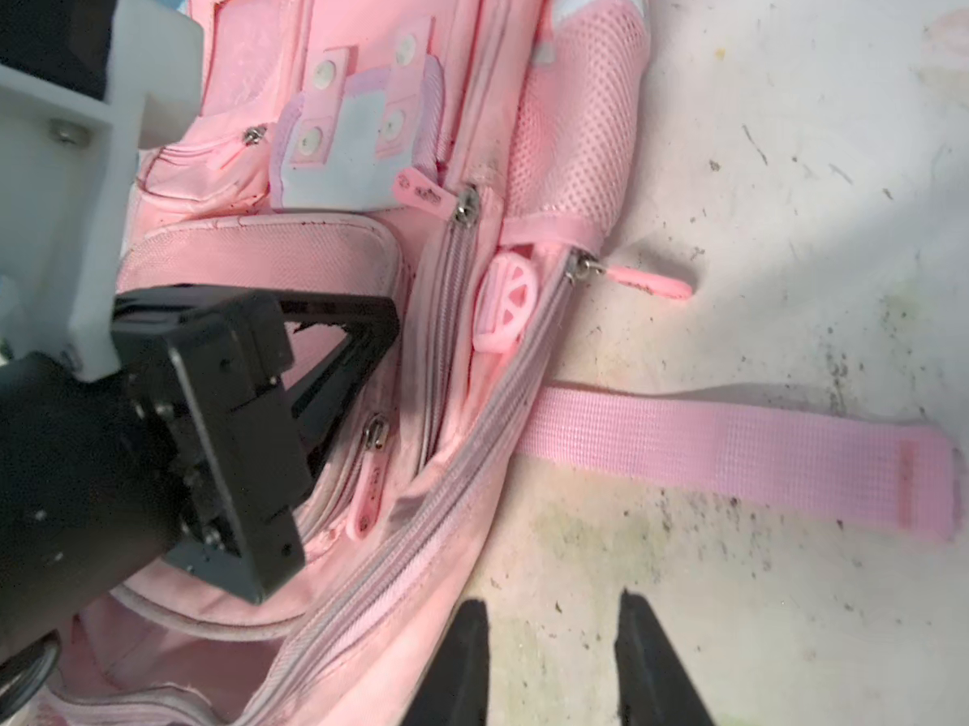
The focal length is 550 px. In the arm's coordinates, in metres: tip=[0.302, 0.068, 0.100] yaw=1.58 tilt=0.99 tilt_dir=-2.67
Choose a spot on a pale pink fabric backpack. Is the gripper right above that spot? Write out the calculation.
Pale pink fabric backpack: pixel (403, 155)
Going straight down, the gripper lands at: (710, 590)
Error right in the picture ≈ -0.083 m
Error up in the picture ≈ 0.141 m
Picture right, in the arm's axes = (cos(yaw), sin(yaw)) = (cos(1.58), sin(1.58)) = (-0.009, 1.000)
Picture up, in the arm's axes = (-sin(yaw), cos(yaw)) = (-1.000, -0.009)
Move = error right * picture right + error up * picture up = -0.083 * (-0.009, 1.000) + 0.141 * (-1.000, -0.009) = (-0.140, -0.084) m
Goal = tip + move = (0.302, 0.068) + (-0.140, -0.084) = (0.162, -0.016) m
Length of the move = sqrt((-0.140)^2 + (-0.084)^2) = 0.163 m
Lined up (within 0.02 m)? 0.163 >= 0.02, so no
